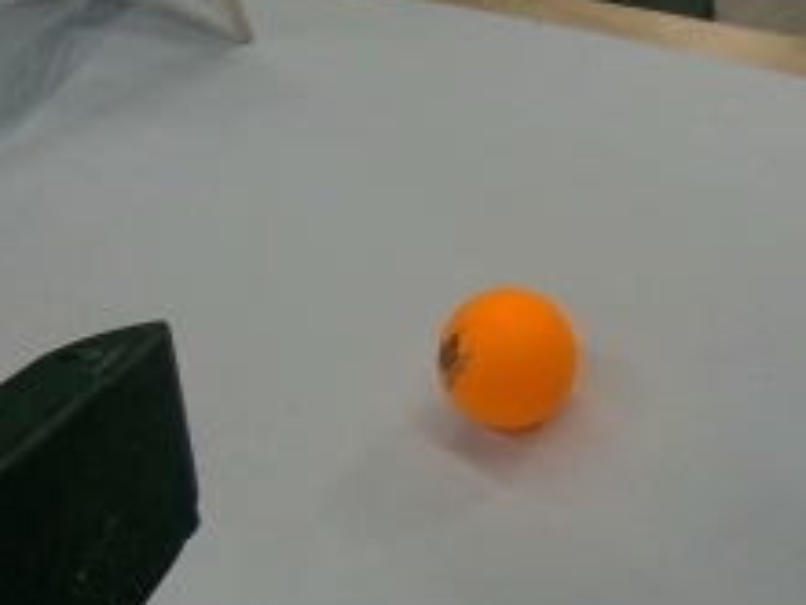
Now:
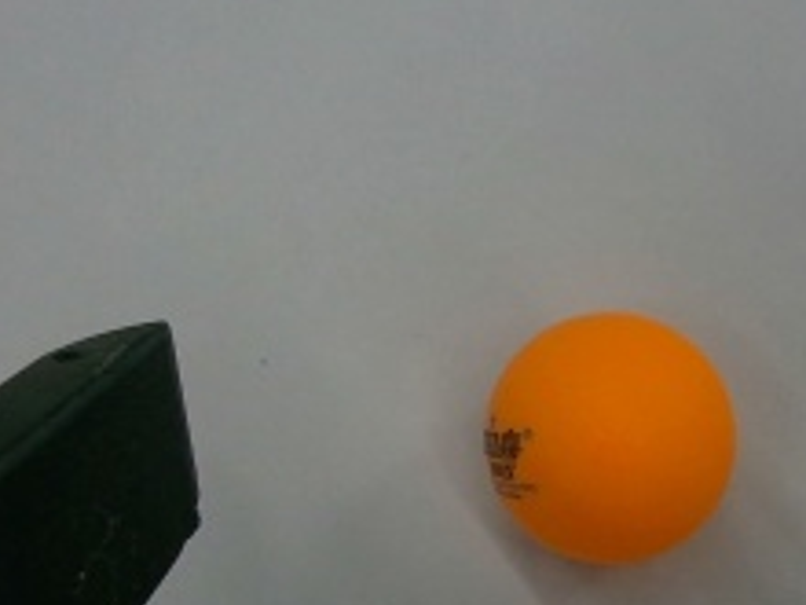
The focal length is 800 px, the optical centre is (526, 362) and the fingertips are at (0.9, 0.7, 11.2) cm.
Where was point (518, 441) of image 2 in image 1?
[457, 336]
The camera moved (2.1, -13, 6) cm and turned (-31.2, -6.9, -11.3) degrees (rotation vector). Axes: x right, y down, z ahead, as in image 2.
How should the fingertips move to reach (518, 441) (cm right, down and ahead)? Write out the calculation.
In image 1: (457, 336)
Lens distortion: small
Without the rotation = (457, 336) rotated by (31.2, 6.9, 11.3) degrees = (609, -161)
Shift in y = -161 - 441 = -602 px
Pixels from centre = -161 - 362 = -523 px
Depth = (focal length * move down - pixels from centre * move ahead) / shift = (800 * (-13) - (-523) * 6) / (-602) = (-10400 - (-3138)) / (-602) = -7262 / (-602) = 12.1 cm
Right of the camera = (x - centre x) * depth / focal length = (518 - 526) * 12.1 / 800 = -0.1 cm
Down from the camera = (y - centre y) * depth / focal length = (441 - 362) * 12.1 / 800 = 1.2 cm
Offset = (right, down, depth) - fingertips = (-0.1, 1.2, 12.1) - (0.9, 0.7, 11.2) = (-1.0, 0.5, 0.9) cm
Would the fingertips close on that exact spot? maybe
